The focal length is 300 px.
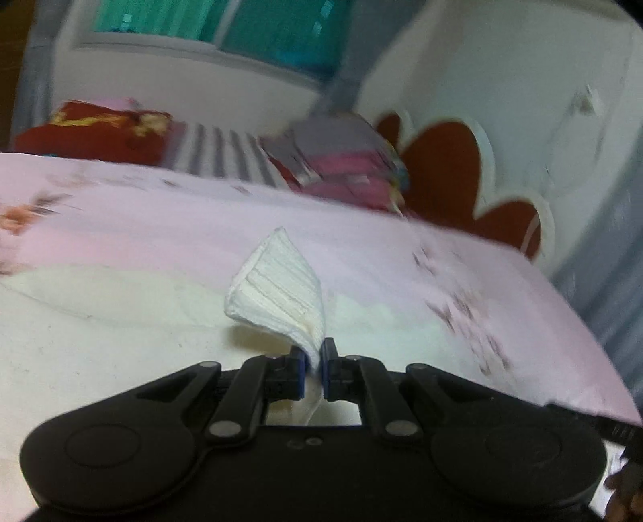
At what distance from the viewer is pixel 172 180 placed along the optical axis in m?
0.34

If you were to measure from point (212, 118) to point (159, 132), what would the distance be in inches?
26.61

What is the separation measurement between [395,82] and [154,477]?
6.777ft

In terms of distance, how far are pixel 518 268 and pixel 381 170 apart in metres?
0.79

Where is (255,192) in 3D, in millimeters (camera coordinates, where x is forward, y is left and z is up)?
(400, 85, 113)

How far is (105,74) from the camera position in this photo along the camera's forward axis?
1.04 m

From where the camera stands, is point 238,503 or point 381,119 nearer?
point 238,503

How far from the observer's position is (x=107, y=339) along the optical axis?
16.0cm

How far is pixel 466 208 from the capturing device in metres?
1.13

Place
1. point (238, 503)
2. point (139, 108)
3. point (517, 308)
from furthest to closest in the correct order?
point (139, 108)
point (517, 308)
point (238, 503)

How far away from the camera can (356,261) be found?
0.36 m

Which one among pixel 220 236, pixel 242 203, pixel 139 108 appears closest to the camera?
pixel 220 236

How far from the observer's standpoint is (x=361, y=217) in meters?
0.47

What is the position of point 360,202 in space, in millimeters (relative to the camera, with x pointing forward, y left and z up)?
(1205, -182, 295)

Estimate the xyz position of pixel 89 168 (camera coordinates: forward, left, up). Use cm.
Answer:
(28.4, 29.4, 13.5)

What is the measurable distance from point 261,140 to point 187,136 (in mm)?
436

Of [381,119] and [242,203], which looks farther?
[381,119]

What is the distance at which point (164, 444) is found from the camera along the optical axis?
0.162ft

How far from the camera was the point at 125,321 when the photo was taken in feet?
0.58

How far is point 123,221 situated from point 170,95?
1.52m

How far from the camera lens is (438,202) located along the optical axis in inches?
49.90

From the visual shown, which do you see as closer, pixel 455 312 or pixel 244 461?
pixel 244 461

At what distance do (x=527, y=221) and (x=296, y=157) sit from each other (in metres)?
1.02
